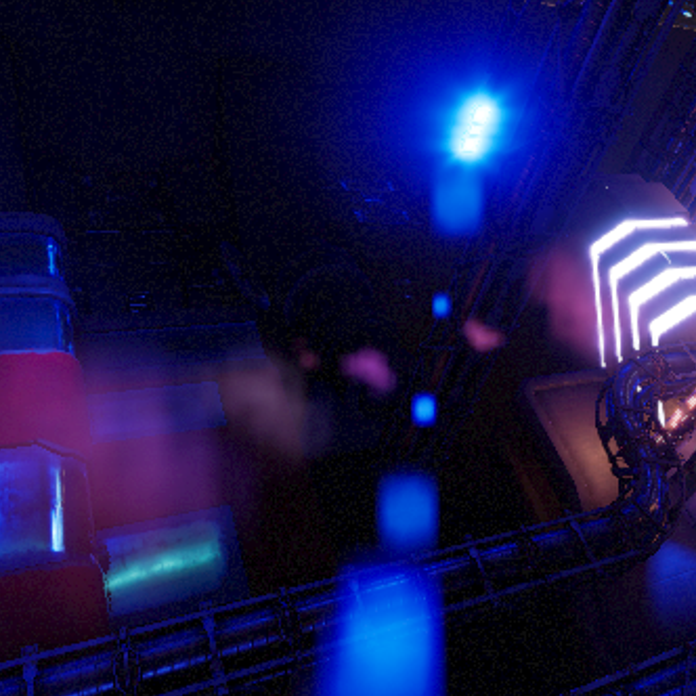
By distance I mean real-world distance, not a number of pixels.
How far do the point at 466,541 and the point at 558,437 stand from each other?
16046 millimetres

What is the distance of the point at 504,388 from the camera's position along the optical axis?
68793mm

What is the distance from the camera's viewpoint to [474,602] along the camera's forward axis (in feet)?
80.1

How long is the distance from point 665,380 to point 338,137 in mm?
50270

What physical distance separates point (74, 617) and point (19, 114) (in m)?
50.0

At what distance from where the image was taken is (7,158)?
5854 centimetres

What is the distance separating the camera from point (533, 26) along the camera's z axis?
7560 cm

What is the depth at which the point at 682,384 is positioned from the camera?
36.5 metres

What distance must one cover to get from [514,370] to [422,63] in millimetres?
33802

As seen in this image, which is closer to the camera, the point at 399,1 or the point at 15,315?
the point at 15,315

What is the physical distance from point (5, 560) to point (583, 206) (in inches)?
1570

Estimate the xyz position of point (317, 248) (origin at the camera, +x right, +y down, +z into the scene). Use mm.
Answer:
(-2026, -8065, 55078)

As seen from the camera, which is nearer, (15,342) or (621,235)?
(15,342)

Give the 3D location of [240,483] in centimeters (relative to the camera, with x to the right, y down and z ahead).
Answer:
(-554, 734, 3750)

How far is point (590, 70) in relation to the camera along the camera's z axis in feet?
63.6

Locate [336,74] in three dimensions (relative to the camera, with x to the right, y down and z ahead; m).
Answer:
(-0.64, -27.79, 68.92)

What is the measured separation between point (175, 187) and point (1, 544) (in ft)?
158

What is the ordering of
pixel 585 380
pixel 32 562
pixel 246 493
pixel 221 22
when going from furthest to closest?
pixel 221 22
pixel 585 380
pixel 246 493
pixel 32 562

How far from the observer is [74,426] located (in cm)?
2961

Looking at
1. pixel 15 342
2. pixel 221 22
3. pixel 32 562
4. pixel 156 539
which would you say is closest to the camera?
pixel 32 562

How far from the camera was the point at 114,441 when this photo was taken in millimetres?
37933

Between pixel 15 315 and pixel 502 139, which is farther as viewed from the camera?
pixel 502 139

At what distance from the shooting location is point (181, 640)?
22301 millimetres
